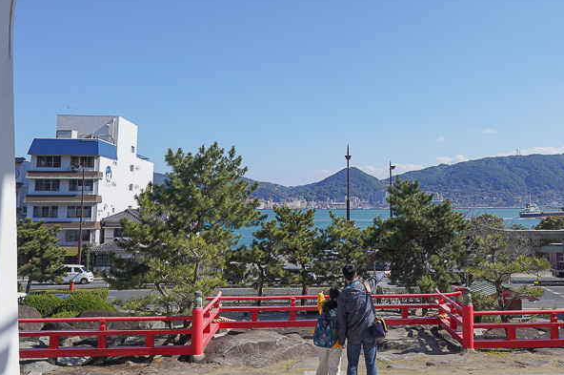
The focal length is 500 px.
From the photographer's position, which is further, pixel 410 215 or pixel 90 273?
pixel 90 273

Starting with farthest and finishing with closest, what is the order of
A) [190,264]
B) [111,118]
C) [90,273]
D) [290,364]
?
[111,118] → [90,273] → [190,264] → [290,364]

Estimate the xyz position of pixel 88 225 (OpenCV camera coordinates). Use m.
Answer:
(-15.35, 2.92, 43.16)

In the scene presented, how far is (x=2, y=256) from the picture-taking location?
11.3ft

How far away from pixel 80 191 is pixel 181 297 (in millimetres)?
35231

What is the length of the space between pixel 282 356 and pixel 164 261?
5.02 m

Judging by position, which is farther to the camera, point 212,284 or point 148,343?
point 212,284

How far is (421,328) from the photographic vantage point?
929cm

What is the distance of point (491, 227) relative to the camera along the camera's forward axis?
56.9 ft

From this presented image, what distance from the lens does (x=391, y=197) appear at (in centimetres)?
1436

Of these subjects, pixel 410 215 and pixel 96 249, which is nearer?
pixel 410 215

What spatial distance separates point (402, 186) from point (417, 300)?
4388 mm

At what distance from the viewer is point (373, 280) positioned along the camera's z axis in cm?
542

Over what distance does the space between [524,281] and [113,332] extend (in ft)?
85.8

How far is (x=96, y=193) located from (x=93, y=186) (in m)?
0.59

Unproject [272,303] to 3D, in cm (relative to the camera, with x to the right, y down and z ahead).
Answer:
(-26, 466, 2089)

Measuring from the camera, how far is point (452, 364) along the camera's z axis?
6.57 metres

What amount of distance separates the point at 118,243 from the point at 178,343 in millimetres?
4015

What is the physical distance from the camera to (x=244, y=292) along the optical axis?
1092 inches

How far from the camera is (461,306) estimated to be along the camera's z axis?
7.67 metres

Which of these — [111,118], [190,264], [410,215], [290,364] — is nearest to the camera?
[290,364]

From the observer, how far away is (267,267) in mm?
15013

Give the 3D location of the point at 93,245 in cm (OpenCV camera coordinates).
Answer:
(-1429, 435, 4153)
